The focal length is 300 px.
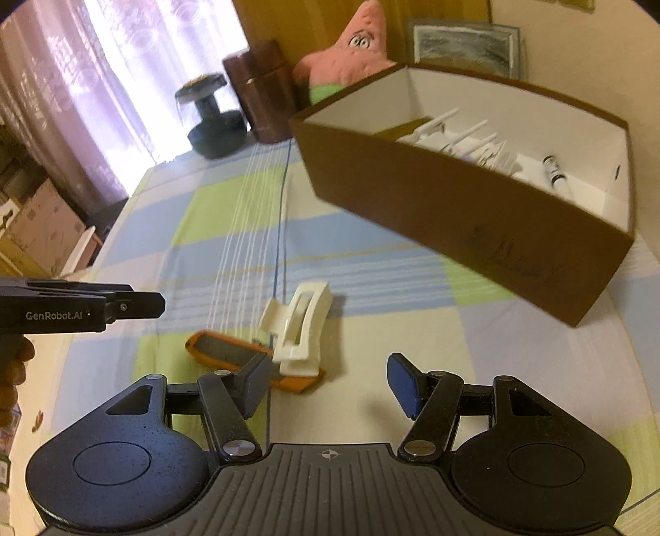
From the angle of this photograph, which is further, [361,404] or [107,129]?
[107,129]

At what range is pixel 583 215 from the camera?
0.141 meters

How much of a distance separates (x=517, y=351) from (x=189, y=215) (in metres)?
0.472

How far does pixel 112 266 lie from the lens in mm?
429

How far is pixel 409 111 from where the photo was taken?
43.0 centimetres

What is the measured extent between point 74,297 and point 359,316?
0.224 m

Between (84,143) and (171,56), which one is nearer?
(171,56)

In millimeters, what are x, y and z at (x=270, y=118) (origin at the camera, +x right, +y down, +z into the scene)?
(-105, -299, 490)

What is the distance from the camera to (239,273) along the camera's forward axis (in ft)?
1.142

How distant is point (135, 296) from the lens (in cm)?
17.1

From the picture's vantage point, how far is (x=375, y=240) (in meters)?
0.326

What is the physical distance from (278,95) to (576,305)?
1.736 feet

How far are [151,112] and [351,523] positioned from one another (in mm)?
1764

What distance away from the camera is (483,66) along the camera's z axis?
0.398 m

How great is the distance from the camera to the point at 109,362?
309 millimetres

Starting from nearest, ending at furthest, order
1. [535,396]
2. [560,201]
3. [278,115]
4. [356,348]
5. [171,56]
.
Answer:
[535,396]
[560,201]
[356,348]
[278,115]
[171,56]

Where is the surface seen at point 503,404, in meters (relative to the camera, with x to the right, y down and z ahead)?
(0.047, 0.032, 0.069)

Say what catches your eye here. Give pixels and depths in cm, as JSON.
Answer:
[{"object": "box", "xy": [474, 215], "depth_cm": 22.0}, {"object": "white clip", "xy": [301, 330], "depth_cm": 23.8}]
